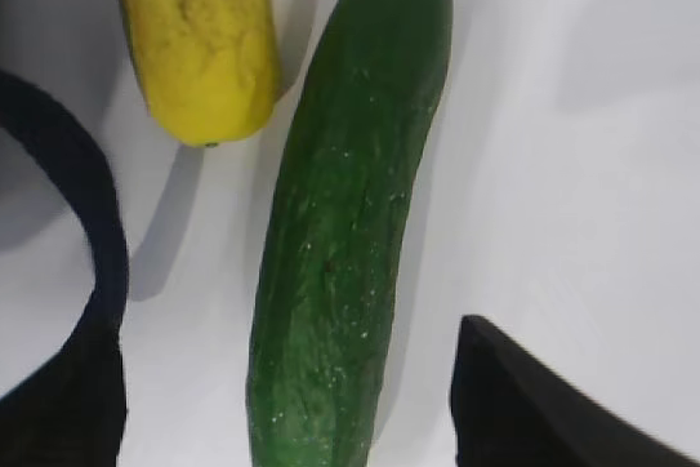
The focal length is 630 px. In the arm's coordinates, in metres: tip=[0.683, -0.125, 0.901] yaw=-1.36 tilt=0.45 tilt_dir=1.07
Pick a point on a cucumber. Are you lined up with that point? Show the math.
Cucumber: at (346, 240)
Going straight down, the gripper lands at: (352, 290)
Gap right in the image ≈ -0.002 m
Gap up in the image ≈ 0.014 m
Image right, in the arm's axes = (cos(yaw), sin(yaw)) = (cos(-1.36), sin(-1.36)) = (0.209, -0.978)
Image up, in the arm's axes = (-sin(yaw), cos(yaw)) = (0.978, 0.209)
Move = gap right × image right + gap up × image up = -0.002 × (0.209, -0.978) + 0.014 × (0.978, 0.209) = (0.013, 0.005) m
Target = tip + move = (0.683, -0.125) + (0.013, 0.005) = (0.696, -0.120) m
Distance to move = √(0.013² + 0.005²) = 0.014 m
Lined up (within 0.02 m)? 0.014 < 0.02, so yes
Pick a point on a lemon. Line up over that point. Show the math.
Lemon: at (199, 39)
Going straight down, the gripper lands at: (352, 290)
Gap right in the image ≈ -0.045 m
Gap up in the image ≈ 0.070 m
Image right, in the arm's axes = (cos(yaw), sin(yaw)) = (cos(-1.36), sin(-1.36)) = (0.209, -0.978)
Image up, in the arm's axes = (-sin(yaw), cos(yaw)) = (0.978, 0.209)
Move = gap right × image right + gap up × image up = -0.045 × (0.209, -0.978) + 0.070 × (0.978, 0.209) = (0.059, 0.059) m
Target = tip + move = (0.683, -0.125) + (0.059, 0.059) = (0.742, -0.066) m
Distance to move = √(0.059² + 0.059²) = 0.083 m
Lined up to begin with (within 0.02 m)? 0.083 ≥ 0.02, so no
